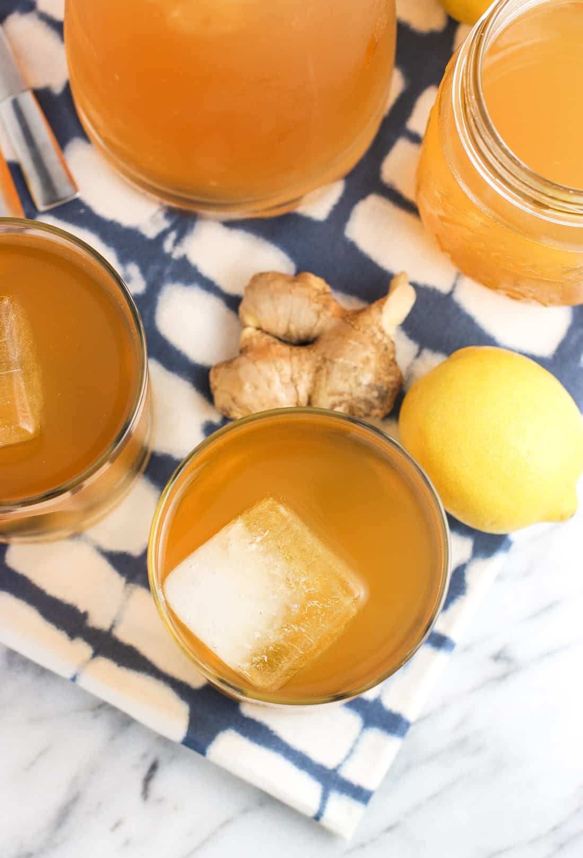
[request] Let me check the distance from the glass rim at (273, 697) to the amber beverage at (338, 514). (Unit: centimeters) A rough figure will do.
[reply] About 5cm.
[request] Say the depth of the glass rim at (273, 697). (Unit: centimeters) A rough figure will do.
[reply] About 35cm.
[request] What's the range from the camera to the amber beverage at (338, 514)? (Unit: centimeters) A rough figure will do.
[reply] About 37cm.
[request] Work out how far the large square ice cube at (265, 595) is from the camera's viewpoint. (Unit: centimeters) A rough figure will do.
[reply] About 36cm.
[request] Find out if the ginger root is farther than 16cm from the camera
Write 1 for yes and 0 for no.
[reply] 1
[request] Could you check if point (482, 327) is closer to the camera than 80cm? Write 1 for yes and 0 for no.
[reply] 1
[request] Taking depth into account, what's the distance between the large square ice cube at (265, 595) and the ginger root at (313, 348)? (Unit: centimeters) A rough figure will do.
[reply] About 8cm.
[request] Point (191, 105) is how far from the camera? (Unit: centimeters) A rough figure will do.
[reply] About 35cm.
